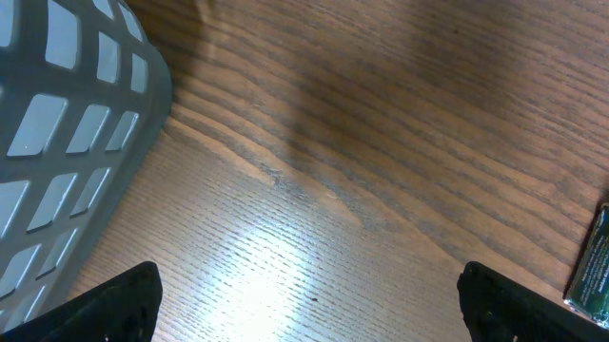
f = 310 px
Input: At what distance from the camera does the spot at pixel (149, 126) appear? Answer in centimeters. Digits only.
Output: 18.1
Input: Distance of the spot at pixel (390, 297) from the lens? Answer in centimeters. Digits only.
Output: 19.2
Input: So is the spot at pixel (278, 91) further from the camera than 8 cm, would you say? (Y/N)
Output: Y
Input: How far away does the spot at pixel (294, 37) sit from the point where this was shot? Answer in centimeters. Digits only.
Output: 19.1
Input: How far away from the viewer does the spot at pixel (539, 63) sit? Answer in centimeters. Digits only.
Output: 17.7
Input: How far apart, point to point, are the spot at pixel (539, 63) and the spot at pixel (397, 267)? Answer in centimeters. Digits only.
Output: 14.6
